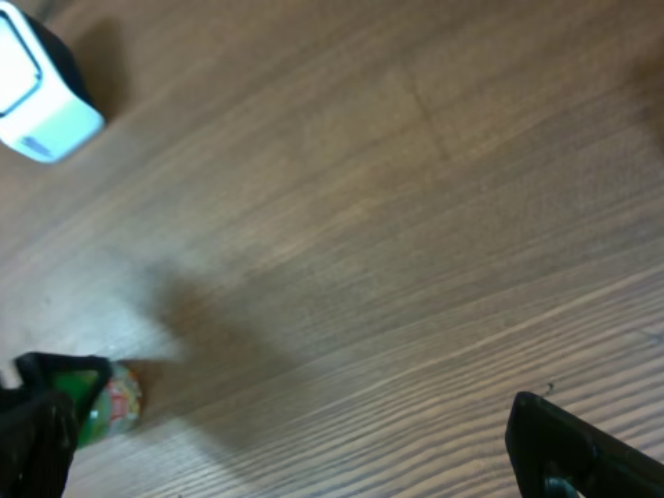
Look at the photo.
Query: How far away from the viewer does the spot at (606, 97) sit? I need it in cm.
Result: Roughly 32.6 centimetres
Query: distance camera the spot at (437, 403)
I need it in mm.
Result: Roughly 328 millimetres
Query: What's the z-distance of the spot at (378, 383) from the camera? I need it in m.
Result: Roughly 0.340 metres
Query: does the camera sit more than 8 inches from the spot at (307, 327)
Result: Yes
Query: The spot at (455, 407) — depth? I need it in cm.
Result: Roughly 32.5 centimetres
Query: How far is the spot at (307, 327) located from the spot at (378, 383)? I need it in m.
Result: Roughly 0.069 metres
